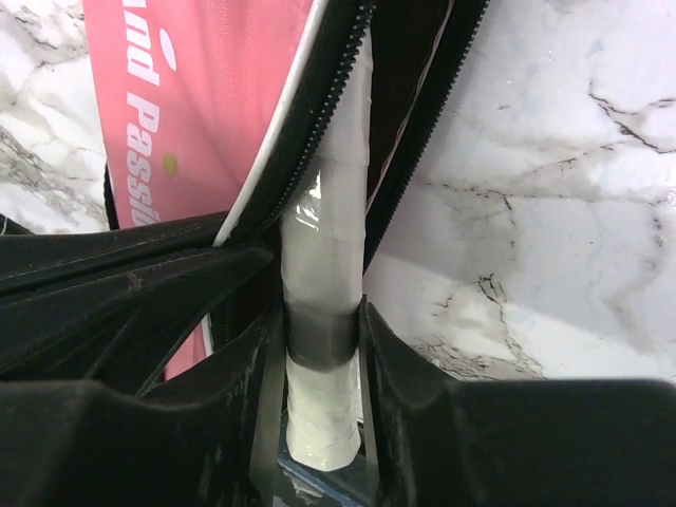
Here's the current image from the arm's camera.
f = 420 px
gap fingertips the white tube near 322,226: 4.6 cm.
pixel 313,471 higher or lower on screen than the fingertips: Lower.
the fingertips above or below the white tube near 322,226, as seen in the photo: Below.
